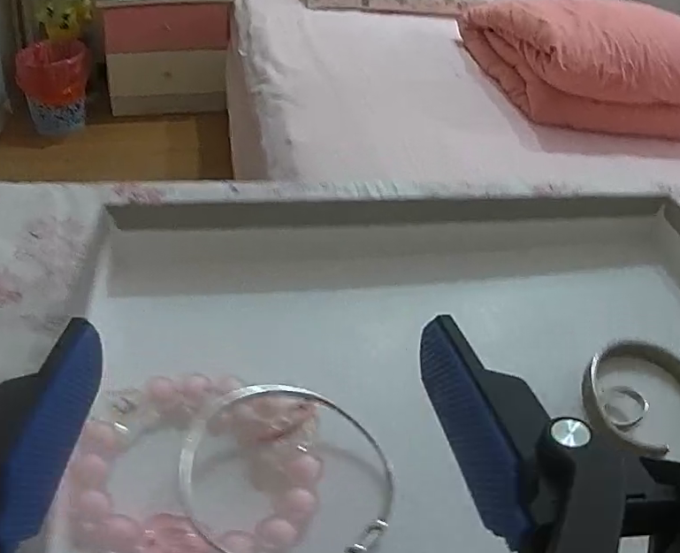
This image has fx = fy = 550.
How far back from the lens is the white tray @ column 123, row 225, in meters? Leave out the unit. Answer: 0.23
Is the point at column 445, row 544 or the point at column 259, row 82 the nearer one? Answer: point at column 445, row 544
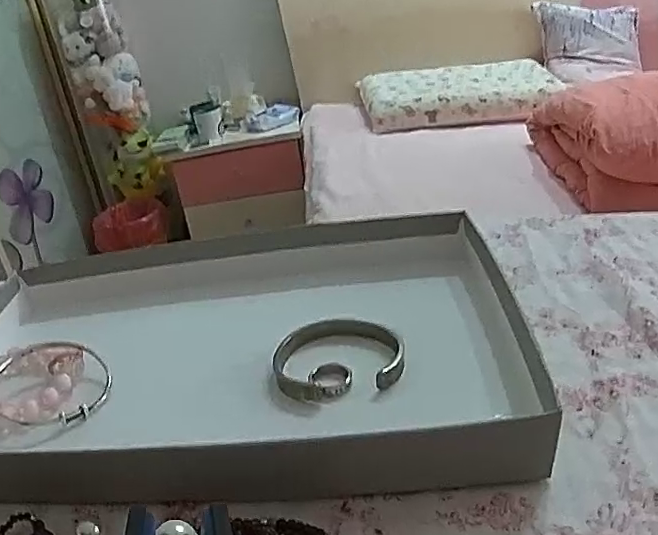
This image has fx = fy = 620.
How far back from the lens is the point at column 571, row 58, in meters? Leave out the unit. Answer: 2.00
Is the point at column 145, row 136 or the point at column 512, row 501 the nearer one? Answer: point at column 512, row 501
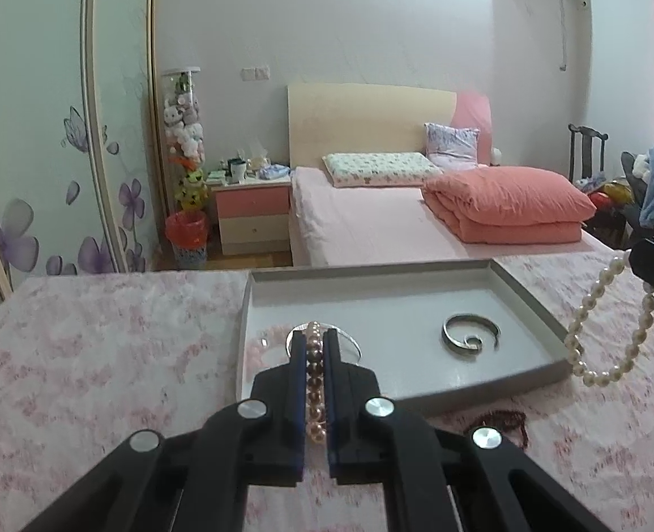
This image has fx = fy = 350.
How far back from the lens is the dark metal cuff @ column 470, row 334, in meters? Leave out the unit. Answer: 0.35
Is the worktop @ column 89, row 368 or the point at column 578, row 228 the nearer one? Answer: worktop @ column 89, row 368
